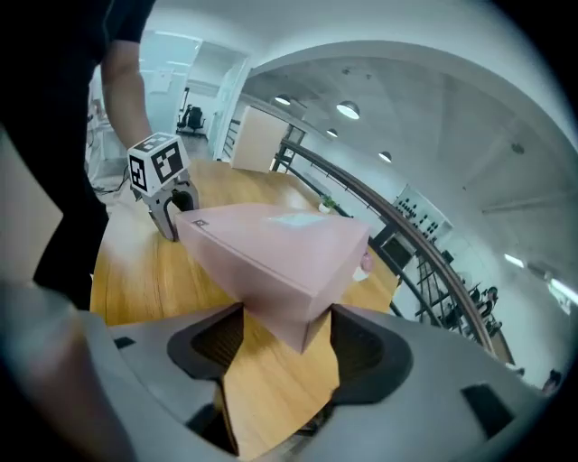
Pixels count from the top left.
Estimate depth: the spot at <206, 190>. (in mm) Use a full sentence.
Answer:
The spot at <206, 190> lies at roughly 421 mm from the camera.
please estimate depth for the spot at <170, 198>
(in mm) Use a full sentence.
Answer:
Judging by eye, the spot at <170, 198> is 213 mm from the camera.
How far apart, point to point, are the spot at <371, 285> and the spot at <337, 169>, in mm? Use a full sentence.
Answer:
In the real scene, the spot at <371, 285> and the spot at <337, 169> are separated by 806 mm, point to point.
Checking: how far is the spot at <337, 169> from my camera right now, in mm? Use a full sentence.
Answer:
The z-distance from the camera to the spot at <337, 169> is 894 mm.
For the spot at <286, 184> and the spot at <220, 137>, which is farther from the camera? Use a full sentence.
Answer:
From the camera's viewpoint, the farther of the spot at <286, 184> and the spot at <220, 137> is the spot at <220, 137>.
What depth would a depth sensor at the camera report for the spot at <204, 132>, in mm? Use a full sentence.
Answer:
From the viewpoint of this photo, the spot at <204, 132> is 3938 mm away.
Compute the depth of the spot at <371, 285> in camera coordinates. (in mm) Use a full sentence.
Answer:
In this image, the depth of the spot at <371, 285> is roughly 445 mm.
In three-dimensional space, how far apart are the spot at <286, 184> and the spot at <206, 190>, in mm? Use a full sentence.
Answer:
The distance of the spot at <286, 184> from the spot at <206, 190> is about 487 mm.
